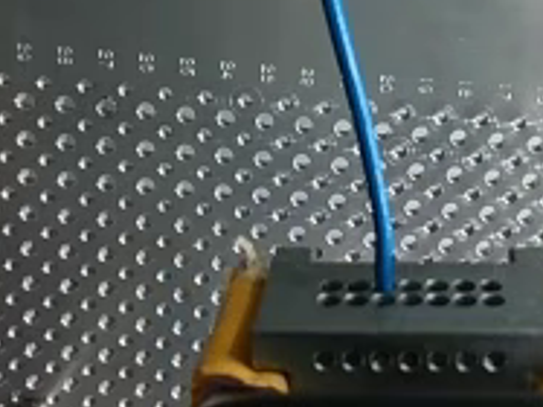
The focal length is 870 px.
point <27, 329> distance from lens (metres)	0.505
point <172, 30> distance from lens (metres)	0.439
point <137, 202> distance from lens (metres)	0.472
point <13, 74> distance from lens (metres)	0.457
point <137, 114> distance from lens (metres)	0.456
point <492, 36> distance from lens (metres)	0.418
